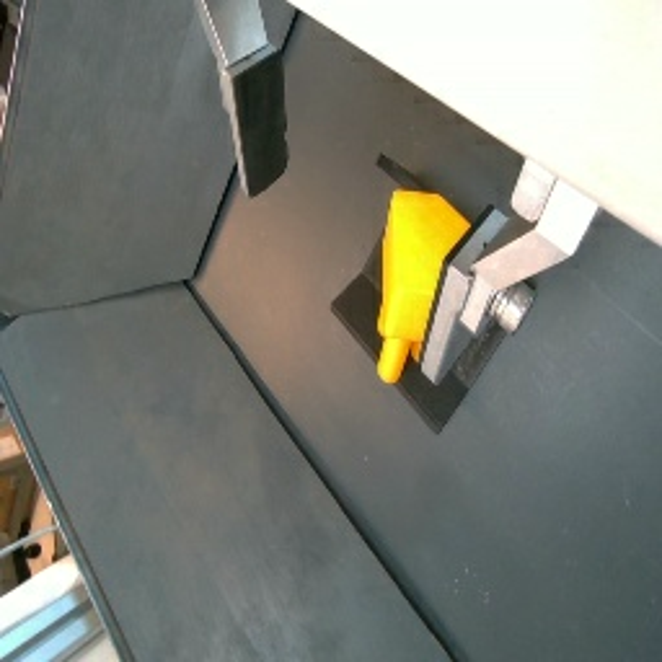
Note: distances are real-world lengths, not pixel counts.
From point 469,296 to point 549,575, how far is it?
0.282 m

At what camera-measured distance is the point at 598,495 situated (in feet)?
0.950

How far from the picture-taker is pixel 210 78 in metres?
0.392

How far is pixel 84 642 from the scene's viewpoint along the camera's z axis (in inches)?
15.46

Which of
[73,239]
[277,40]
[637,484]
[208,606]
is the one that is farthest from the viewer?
[73,239]

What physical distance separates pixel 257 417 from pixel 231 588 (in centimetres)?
12.3

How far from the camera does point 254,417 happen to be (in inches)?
16.60

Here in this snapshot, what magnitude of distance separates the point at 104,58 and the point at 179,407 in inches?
10.38

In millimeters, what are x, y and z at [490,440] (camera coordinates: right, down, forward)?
(135, 67, 325)

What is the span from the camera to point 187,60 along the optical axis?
38.4 cm

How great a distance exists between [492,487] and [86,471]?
15.03 inches

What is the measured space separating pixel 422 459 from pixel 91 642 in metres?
0.360

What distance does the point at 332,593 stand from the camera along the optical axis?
1.187 feet

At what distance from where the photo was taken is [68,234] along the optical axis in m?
0.435

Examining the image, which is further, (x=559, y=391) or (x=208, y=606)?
(x=208, y=606)

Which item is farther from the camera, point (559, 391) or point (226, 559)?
point (226, 559)

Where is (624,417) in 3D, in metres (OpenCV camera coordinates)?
(0.210, 0.045, 0.279)

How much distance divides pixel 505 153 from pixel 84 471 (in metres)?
0.441

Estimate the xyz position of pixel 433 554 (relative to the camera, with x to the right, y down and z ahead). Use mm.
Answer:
(97, 149, 356)

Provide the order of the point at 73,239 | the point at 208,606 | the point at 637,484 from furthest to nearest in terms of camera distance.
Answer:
the point at 73,239 > the point at 208,606 > the point at 637,484

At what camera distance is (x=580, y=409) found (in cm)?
29.2

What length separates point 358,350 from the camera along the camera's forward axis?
1.243 ft

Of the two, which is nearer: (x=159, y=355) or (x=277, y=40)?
(x=277, y=40)
